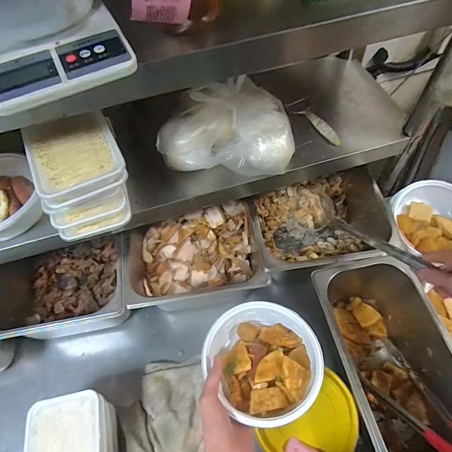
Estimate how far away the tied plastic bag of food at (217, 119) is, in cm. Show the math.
Edge pixels: (156, 135), (293, 135)
True span ≈ 23.8 cm
Apparent span = 293 − 156 = 137 px
Focal length ≈ 340 px
Distance from the camera = focal length × true span ÷ apparent span = 340 × 23.8 ÷ 137 = 59.1 cm
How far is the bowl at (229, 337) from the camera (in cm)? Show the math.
Edge pixels: (263, 301), (263, 428)
True span ≈ 19.3 cm
Apparent span = 428 − 301 = 127 px
Distance from the camera = focal length × true span ÷ apparent span = 340 × 19.3 ÷ 127 = 51.7 cm
